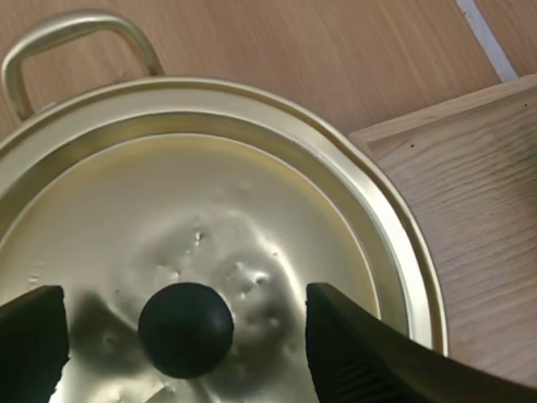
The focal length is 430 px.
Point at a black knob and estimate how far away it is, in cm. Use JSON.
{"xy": [185, 330], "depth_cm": 10.6}
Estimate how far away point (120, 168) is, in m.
0.144
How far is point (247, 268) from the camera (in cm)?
13.6
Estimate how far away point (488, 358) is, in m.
0.205
